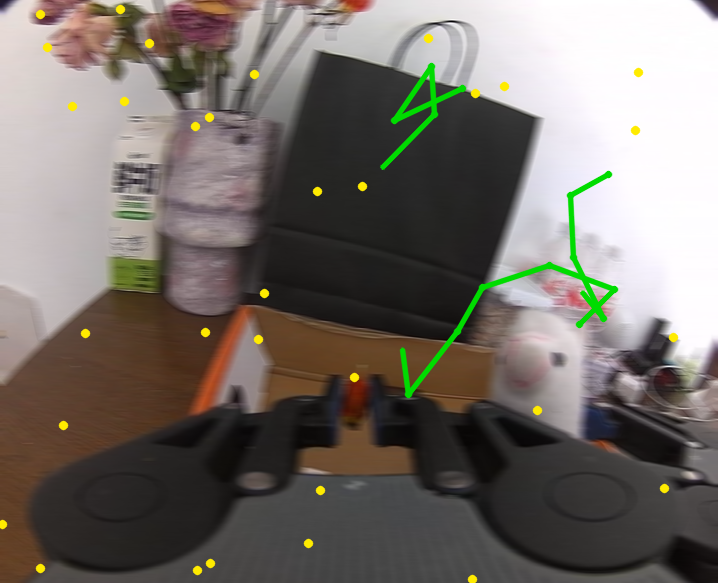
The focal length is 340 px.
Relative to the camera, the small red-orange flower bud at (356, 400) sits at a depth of 5.3 inches.
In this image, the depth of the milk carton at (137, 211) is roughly 13.2 inches.
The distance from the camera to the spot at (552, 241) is 17.2 inches.
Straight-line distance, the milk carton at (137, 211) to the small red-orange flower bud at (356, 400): 14.4 inches.
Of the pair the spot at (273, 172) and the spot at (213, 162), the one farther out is the spot at (273, 172).
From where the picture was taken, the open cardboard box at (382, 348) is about 12.5 inches away.
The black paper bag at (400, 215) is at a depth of 13.4 inches.
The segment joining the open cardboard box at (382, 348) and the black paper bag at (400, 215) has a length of 5.4 inches.
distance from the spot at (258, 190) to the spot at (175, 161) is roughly 4.0 inches
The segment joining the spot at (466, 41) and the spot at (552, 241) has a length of 12.5 inches.
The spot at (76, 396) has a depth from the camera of 8.2 inches.
